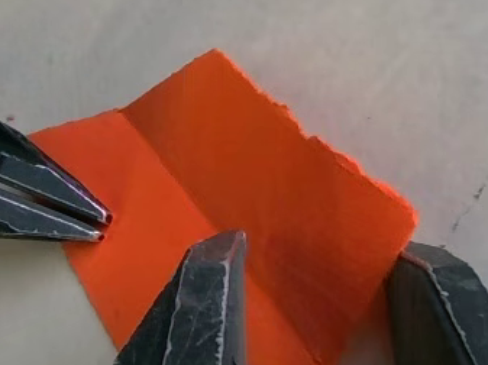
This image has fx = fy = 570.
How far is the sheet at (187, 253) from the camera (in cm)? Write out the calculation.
True size ≈ 6.8 cm
Endpoints: (112, 337), (300, 129)
Apparent size = √((300 − 112)² + (337 − 129)²) = 280 px
Distance from the camera = focal length × true size ÷ apparent size = 570 × 6.8 ÷ 280 = 13.8 cm
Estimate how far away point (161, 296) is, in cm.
7.7
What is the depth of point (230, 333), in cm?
7.2
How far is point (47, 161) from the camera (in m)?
0.150
